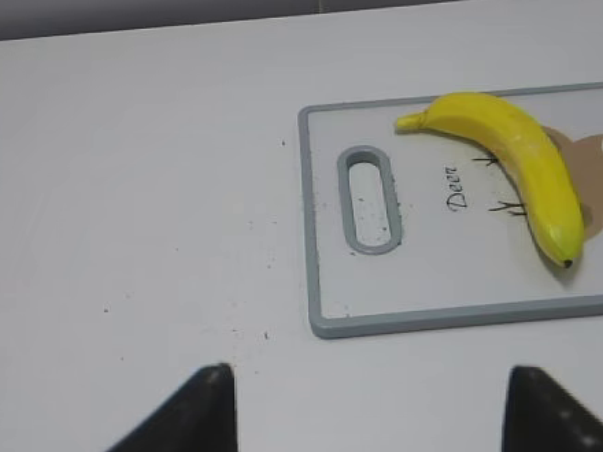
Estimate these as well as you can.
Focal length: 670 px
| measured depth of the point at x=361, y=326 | 40.6 centimeters |
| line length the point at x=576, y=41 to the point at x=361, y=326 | 36.3 centimeters |
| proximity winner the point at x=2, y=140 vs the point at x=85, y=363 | the point at x=85, y=363 |
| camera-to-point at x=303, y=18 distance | 67.0 centimeters |
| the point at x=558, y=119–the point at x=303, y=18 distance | 27.7 centimeters |
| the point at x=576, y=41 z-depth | 59.5 centimeters |
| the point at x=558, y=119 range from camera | 52.0 centimeters |
